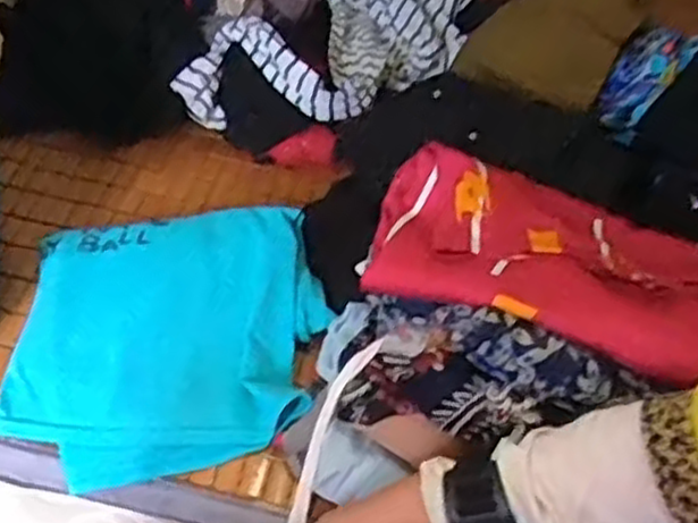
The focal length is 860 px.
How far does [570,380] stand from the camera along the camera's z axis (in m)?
0.557

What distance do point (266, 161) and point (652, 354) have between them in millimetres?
458

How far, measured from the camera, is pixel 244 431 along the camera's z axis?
659 millimetres

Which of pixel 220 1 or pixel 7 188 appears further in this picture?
pixel 220 1

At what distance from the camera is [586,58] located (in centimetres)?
84.2

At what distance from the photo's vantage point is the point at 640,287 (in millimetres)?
586

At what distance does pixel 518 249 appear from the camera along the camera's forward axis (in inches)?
22.80

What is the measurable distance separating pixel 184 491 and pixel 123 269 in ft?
0.634

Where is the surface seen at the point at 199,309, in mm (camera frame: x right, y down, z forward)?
(-124, 40, 705)

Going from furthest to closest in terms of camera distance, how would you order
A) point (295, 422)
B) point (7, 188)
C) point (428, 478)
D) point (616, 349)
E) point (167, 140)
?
point (167, 140) → point (7, 188) → point (295, 422) → point (616, 349) → point (428, 478)

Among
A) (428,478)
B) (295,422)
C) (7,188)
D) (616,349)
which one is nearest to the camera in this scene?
(428,478)

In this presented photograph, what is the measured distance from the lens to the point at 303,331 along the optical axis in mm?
718

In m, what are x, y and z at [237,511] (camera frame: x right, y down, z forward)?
(-0.085, 0.190, 0.649)

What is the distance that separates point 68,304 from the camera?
2.282ft

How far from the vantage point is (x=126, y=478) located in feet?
2.101

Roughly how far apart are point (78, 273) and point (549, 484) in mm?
432

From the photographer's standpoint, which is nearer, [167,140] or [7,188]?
[7,188]

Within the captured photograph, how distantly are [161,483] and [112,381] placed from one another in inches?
3.52

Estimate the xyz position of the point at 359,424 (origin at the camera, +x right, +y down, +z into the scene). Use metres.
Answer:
(0.007, 0.112, 0.592)

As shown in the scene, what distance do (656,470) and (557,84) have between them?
51.3 centimetres

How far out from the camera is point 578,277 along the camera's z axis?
0.573 meters

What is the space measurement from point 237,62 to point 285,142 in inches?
3.73
